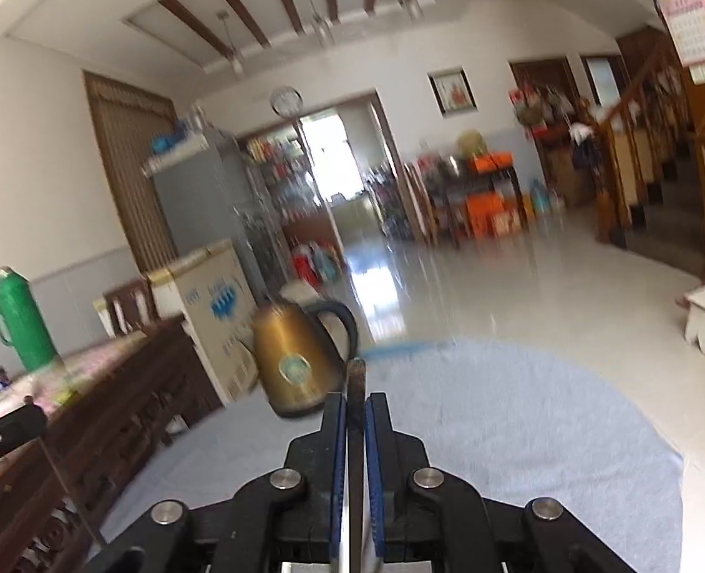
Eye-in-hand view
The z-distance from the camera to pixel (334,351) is 72.1 cm.
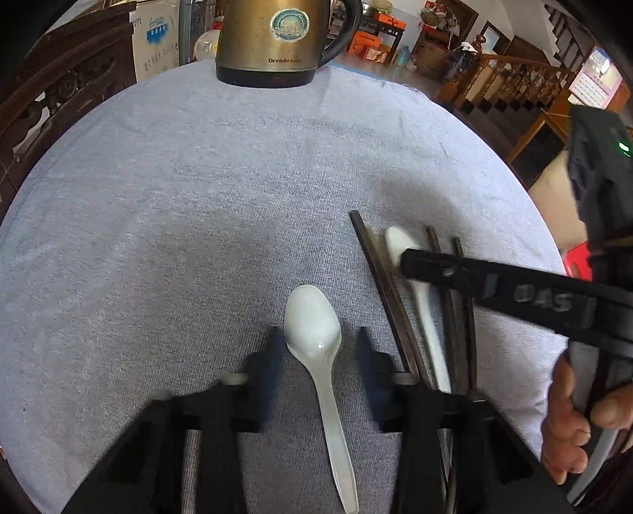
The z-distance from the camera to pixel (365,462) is 10.1 cm.
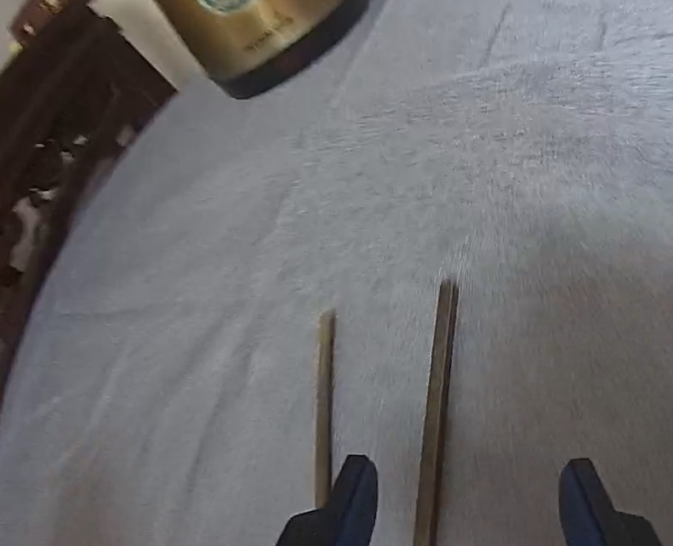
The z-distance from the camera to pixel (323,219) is 27.7 cm.
